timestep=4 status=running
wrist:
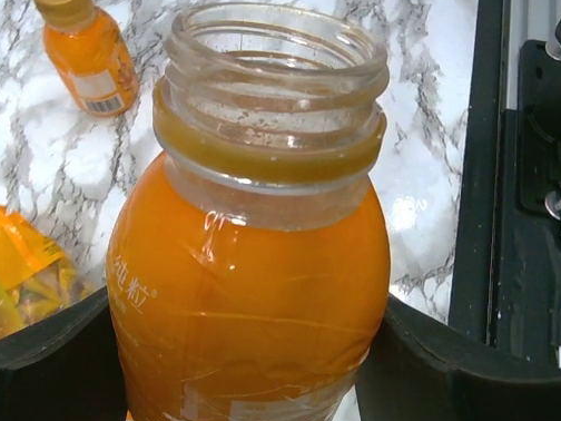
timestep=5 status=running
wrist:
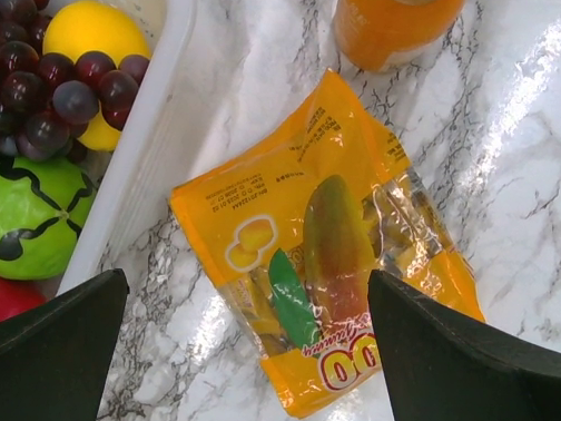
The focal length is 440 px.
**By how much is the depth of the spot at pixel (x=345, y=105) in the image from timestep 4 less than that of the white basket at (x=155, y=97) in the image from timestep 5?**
127 mm.

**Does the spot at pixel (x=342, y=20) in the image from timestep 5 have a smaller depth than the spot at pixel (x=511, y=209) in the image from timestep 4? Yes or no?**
Yes.

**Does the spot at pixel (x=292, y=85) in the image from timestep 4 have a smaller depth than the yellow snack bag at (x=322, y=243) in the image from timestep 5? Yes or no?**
Yes.

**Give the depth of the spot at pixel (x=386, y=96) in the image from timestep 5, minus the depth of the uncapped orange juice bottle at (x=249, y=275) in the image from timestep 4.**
220 mm.

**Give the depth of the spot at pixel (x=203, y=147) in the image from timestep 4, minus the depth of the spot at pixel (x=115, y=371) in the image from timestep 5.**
-252 mm.

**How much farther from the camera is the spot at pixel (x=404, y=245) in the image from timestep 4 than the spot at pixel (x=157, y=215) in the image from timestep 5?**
57 mm.

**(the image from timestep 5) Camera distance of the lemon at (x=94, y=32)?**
Around 235 mm.

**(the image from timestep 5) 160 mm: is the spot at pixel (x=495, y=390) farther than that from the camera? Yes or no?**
No.

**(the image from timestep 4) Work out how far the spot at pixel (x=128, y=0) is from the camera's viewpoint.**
Around 481 mm.

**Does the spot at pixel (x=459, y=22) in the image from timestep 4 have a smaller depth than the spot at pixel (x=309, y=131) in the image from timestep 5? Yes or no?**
No.

